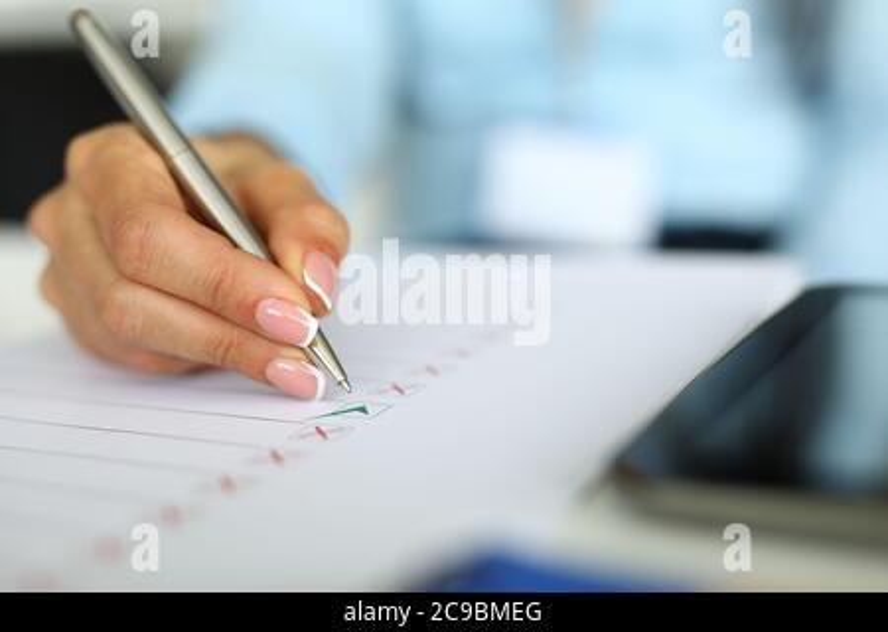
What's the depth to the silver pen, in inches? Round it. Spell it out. seventeen inches
